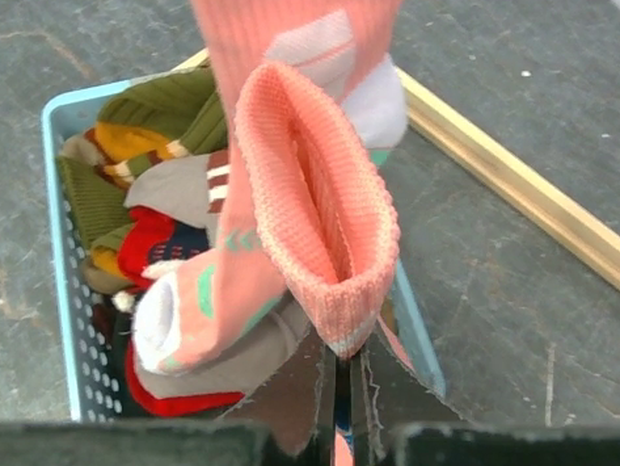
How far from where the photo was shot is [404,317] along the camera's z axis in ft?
1.191

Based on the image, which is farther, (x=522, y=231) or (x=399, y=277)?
(x=522, y=231)

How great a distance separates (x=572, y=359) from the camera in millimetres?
418

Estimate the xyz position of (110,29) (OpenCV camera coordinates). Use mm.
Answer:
(-195, -200, 583)

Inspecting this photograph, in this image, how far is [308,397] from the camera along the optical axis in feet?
0.284

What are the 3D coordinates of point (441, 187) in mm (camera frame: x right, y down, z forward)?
(116, -40, 491)

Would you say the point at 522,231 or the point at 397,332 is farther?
the point at 522,231

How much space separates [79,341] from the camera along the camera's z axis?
35.3 cm

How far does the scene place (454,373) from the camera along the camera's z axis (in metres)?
0.415

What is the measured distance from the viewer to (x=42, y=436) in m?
0.035

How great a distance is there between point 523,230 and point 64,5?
1.643ft

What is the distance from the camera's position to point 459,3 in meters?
0.598

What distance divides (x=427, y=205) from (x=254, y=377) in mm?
219

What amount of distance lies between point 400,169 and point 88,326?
0.281 metres

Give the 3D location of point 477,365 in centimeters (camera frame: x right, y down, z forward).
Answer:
(12.8, 10.0, 41.7)

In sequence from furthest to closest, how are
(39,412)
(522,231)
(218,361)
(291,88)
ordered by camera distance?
(522,231), (39,412), (218,361), (291,88)

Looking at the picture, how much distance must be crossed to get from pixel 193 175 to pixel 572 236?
30.0 cm

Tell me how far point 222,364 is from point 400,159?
25.1cm

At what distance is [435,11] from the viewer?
593 mm

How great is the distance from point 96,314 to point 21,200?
6.58 inches

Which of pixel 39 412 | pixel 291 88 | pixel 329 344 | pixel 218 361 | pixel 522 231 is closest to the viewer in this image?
pixel 329 344

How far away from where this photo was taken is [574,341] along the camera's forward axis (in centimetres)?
42.4

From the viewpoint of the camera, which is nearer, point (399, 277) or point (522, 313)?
point (399, 277)
